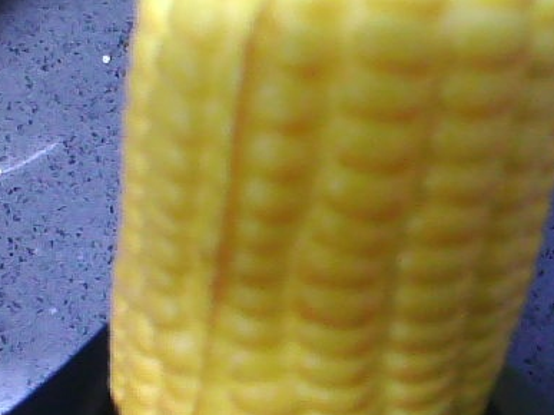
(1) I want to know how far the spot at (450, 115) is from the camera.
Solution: 0.066 m
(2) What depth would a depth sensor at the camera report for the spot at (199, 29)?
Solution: 0.065 m
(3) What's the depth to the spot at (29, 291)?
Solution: 0.239 m
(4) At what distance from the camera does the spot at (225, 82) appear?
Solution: 0.065 m
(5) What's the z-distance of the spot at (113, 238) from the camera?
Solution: 0.241 m
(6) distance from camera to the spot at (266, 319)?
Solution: 0.074 m
